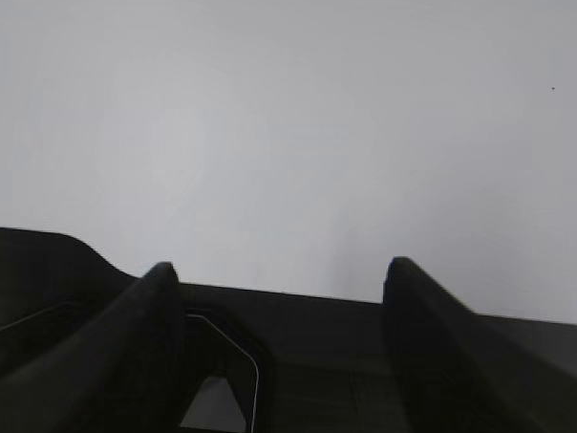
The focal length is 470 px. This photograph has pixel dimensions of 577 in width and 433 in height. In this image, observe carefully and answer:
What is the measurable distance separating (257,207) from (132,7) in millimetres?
168

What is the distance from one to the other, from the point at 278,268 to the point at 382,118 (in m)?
0.123

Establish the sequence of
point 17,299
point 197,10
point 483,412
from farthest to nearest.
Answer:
point 197,10 > point 17,299 > point 483,412

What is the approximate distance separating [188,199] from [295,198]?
0.071 m

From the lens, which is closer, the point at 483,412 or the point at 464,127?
the point at 483,412

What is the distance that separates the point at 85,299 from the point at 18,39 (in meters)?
0.187

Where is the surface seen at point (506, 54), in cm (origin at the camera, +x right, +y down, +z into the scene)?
(14.9, -11.1, 31.9)

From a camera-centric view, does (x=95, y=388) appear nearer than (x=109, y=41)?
Yes

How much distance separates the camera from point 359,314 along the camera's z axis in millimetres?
302

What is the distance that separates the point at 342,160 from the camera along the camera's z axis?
312 mm

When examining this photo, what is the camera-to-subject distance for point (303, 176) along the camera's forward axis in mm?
311

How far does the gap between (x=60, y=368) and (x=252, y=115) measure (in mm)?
259

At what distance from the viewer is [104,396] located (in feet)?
0.243

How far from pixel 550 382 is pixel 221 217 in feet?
0.832

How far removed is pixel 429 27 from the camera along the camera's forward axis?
1.057 feet

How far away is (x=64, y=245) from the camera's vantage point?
1.005ft

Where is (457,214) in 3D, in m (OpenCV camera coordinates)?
(0.110, -0.001, 0.307)

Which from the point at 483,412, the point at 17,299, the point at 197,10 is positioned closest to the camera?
the point at 483,412

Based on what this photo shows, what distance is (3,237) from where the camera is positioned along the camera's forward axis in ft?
1.011

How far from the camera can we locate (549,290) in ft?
0.984

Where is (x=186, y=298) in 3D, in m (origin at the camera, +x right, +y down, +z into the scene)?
(-0.066, 0.053, 0.307)

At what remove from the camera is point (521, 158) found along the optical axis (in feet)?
1.019
